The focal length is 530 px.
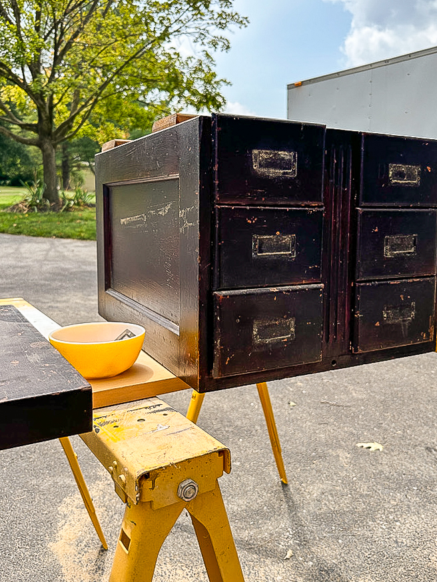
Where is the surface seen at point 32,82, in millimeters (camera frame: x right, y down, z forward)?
(-4416, -4957, 12478)

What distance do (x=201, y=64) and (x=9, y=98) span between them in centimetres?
536

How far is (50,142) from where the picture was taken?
13.9m

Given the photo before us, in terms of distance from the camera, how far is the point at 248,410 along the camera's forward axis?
3170mm

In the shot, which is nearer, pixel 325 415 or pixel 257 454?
pixel 257 454

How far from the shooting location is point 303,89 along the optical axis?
4.96 metres

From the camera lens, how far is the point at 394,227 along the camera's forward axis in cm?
117

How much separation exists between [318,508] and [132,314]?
134cm

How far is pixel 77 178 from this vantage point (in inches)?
928

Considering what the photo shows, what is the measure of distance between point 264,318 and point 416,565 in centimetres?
131

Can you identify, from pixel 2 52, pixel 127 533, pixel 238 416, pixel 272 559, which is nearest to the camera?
pixel 127 533

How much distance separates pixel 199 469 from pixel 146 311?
0.48 meters

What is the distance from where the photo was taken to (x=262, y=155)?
94 centimetres

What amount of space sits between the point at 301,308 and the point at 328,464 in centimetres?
168

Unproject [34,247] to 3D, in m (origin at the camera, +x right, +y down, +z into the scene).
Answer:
(-3.38, -0.80, 9.71)

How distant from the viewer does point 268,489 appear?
89.3 inches

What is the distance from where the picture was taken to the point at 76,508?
2.17 metres

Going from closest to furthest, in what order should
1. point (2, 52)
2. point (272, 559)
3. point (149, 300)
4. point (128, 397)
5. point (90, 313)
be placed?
1. point (128, 397)
2. point (149, 300)
3. point (272, 559)
4. point (90, 313)
5. point (2, 52)

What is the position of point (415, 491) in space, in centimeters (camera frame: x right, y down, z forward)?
(83, 85, 224)

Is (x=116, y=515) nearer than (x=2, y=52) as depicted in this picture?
Yes

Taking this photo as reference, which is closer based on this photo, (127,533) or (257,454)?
(127,533)

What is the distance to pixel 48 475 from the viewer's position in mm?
2450

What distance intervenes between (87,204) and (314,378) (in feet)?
43.0
